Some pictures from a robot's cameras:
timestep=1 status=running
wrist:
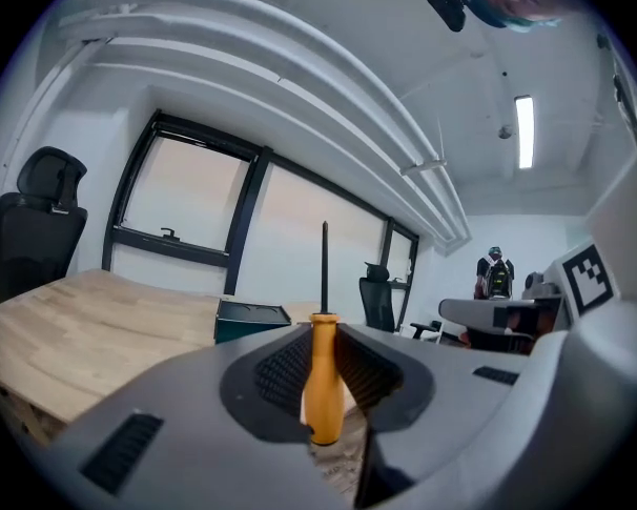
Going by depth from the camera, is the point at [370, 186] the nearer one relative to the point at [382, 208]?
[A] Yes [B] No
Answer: [A]
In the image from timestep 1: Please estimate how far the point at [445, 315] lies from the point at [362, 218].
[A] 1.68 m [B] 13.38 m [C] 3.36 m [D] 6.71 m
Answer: [A]
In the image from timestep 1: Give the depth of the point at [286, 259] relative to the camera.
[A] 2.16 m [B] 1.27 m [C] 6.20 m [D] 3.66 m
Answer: [B]
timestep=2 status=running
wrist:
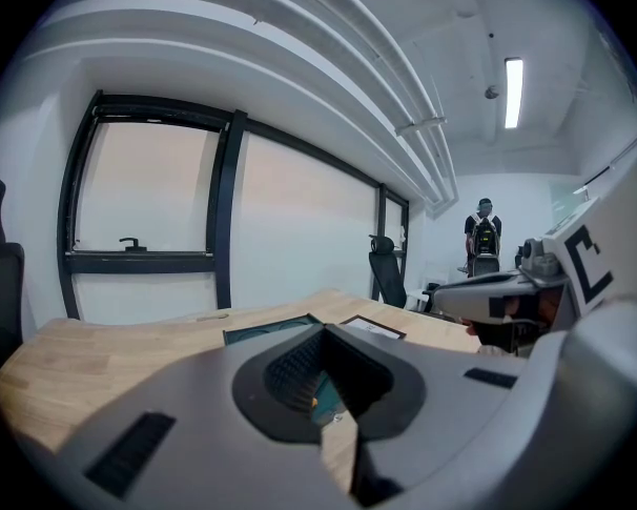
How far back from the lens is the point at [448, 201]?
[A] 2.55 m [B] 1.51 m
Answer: [A]
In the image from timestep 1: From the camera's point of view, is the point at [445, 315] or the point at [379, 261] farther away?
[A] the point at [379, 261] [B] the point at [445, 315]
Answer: [A]
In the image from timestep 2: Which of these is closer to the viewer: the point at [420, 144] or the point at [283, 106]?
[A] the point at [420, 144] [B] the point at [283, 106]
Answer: [B]
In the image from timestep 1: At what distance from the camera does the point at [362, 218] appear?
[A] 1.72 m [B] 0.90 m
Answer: [A]
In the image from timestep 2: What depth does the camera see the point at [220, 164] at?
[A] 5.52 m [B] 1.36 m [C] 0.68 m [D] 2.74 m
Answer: [C]
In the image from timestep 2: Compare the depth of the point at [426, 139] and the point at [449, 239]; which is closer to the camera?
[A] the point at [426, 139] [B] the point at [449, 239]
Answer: [A]
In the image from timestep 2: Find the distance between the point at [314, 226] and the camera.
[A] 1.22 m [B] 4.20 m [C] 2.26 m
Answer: [A]
